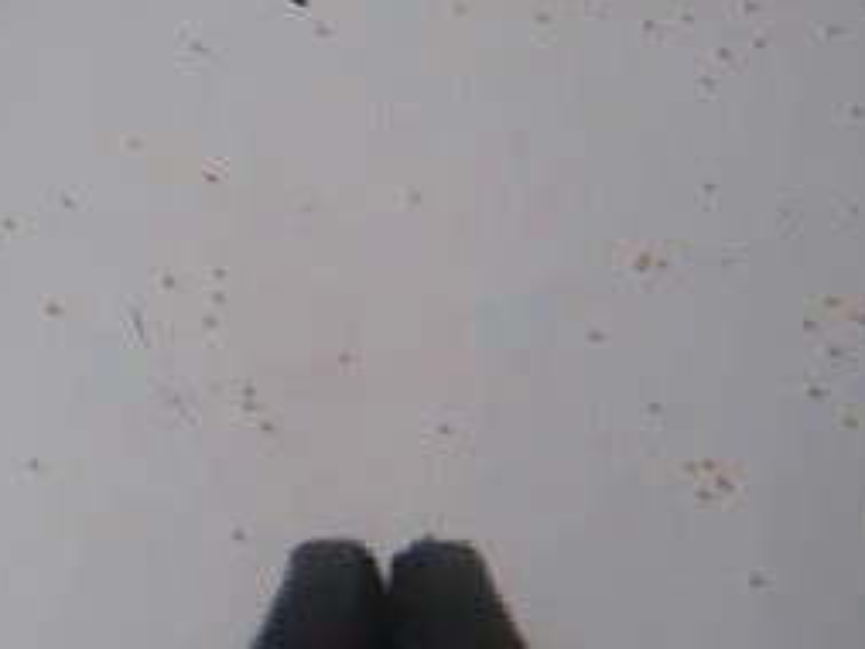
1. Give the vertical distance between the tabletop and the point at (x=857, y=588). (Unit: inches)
0.0
